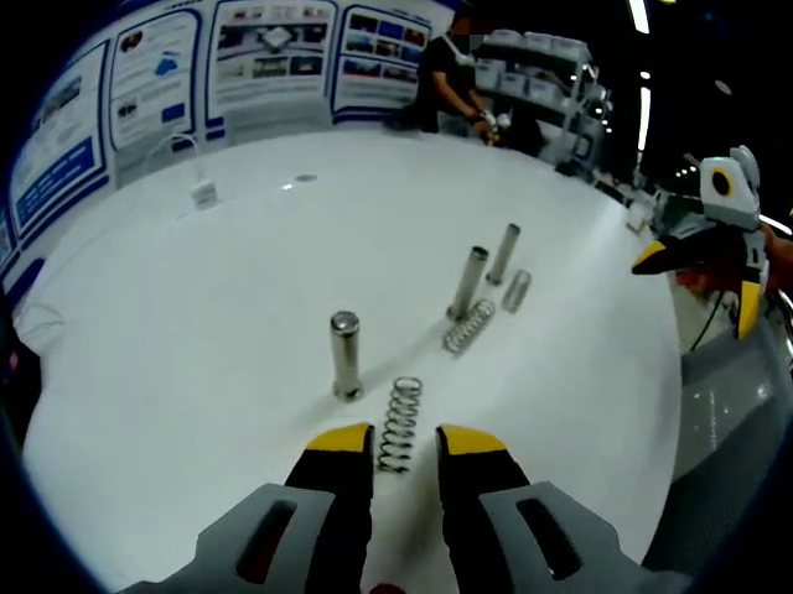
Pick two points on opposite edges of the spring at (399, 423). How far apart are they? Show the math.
Real size: about 1.6 cm
Edges: (385, 421), (415, 427)
Apparent size = sqrt((415 - 385)^2 + (427 - 421)^2) = 31 px
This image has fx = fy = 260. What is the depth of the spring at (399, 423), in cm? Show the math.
Distance = focal length * real size / apparent size = 260 * 1.6 / 31 = 13.4 cm
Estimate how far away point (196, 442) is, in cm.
9.5
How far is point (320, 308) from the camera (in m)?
0.180
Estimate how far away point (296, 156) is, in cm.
50.0
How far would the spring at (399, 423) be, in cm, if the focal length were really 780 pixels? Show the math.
Distance = focal length * real size / apparent size = 780 * 1.6 / 31 = 40.3 cm
